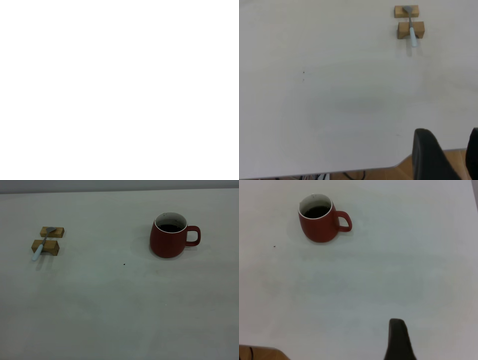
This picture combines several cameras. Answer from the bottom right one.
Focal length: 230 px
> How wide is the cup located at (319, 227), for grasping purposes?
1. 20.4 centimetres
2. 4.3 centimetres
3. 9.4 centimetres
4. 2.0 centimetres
3.
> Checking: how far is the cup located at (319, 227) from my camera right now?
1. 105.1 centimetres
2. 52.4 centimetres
2.
